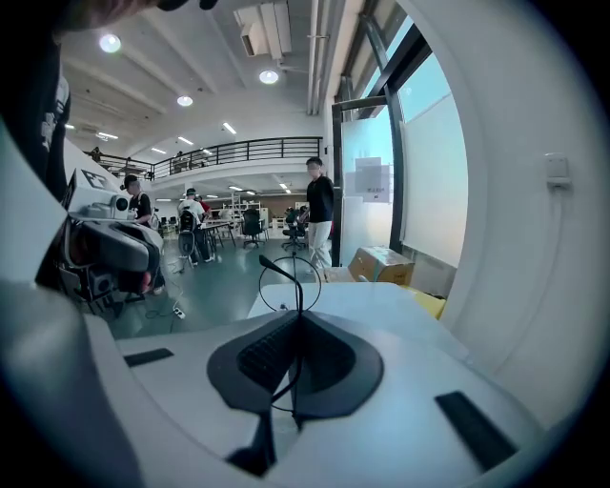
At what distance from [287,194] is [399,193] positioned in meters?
4.921

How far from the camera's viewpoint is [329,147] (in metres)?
3.804

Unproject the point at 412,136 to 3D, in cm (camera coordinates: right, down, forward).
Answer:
(107.6, -103.4, 102.6)

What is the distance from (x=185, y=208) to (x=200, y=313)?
196.1 centimetres

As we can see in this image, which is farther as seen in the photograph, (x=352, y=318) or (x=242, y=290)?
(x=242, y=290)

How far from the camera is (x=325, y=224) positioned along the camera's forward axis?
80.66 inches

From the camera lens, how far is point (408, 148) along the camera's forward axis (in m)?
1.127

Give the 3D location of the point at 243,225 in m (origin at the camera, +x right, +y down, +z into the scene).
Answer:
(-1.904, -0.495, 4.335)

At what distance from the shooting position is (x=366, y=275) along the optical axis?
1.103 m

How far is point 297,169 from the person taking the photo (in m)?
4.765

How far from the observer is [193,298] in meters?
1.583

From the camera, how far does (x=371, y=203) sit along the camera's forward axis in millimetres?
1836

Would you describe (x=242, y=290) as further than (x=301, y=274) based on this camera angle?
No

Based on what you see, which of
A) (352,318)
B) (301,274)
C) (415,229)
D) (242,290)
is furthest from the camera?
(301,274)

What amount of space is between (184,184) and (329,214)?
655.3cm

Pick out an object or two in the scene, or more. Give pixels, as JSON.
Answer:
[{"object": "glasses", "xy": [288, 285]}]

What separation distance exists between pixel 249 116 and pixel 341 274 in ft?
19.740

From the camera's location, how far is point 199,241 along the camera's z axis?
2751 millimetres
